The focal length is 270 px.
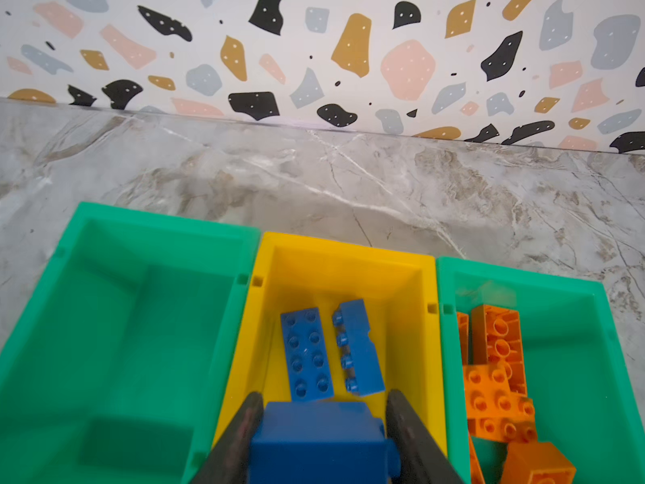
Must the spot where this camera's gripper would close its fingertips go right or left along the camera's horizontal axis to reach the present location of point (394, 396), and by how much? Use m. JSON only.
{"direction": "right", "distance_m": 0.022}

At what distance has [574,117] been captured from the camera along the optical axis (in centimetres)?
33.9

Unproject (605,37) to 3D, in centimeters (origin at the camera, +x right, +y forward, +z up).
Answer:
(27.4, 26.7, 18.5)

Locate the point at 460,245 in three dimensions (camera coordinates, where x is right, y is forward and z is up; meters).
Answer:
(0.144, 0.281, -0.004)

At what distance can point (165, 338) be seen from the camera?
0.222 m

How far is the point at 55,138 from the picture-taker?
0.962 ft

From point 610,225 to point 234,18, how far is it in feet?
1.483

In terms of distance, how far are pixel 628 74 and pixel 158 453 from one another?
0.555 m

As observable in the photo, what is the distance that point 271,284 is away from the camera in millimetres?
192

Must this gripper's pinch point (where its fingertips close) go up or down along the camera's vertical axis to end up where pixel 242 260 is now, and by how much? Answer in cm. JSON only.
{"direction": "up", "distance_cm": 4.2}

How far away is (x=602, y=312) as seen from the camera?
0.592 feet

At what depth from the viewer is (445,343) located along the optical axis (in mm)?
162

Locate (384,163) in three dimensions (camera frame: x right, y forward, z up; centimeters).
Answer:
(7.2, 31.6, 8.5)

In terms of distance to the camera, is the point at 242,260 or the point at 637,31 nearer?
the point at 242,260

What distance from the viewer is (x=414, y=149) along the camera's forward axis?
329 mm

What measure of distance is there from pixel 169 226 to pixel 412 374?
184 millimetres

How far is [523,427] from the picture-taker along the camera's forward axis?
0.198 metres

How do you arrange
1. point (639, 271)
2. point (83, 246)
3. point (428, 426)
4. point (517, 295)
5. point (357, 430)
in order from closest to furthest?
1. point (357, 430)
2. point (428, 426)
3. point (83, 246)
4. point (517, 295)
5. point (639, 271)

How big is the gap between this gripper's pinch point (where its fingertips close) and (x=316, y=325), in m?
0.121

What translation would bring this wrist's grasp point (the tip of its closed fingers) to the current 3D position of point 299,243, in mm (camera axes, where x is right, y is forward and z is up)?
(-16, 89, 52)

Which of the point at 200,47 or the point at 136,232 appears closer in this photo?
the point at 136,232

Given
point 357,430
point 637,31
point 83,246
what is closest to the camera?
point 357,430

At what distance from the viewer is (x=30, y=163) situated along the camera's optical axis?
279 millimetres

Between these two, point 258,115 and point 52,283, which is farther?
point 258,115

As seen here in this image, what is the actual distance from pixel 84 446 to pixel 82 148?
0.264 meters

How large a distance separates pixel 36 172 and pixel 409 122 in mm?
412

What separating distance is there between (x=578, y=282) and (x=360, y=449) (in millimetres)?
208
